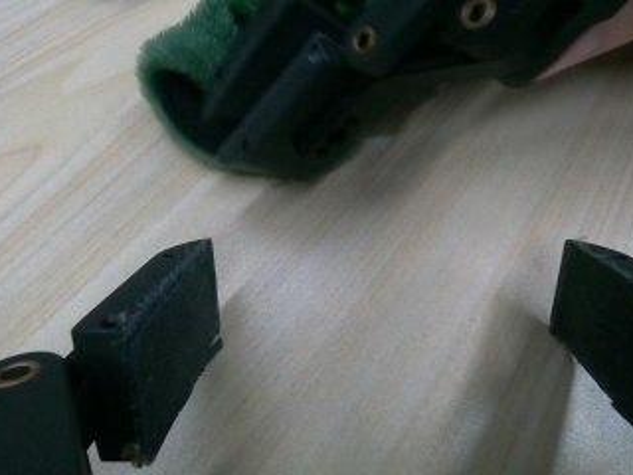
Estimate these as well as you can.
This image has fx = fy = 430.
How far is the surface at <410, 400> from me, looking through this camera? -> 9.5 cm
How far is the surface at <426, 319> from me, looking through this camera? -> 10.3 cm
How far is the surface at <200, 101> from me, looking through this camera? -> 12.5 cm
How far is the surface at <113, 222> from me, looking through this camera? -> 12.2 cm
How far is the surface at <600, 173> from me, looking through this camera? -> 11.9 cm
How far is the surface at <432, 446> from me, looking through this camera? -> 9.0 cm
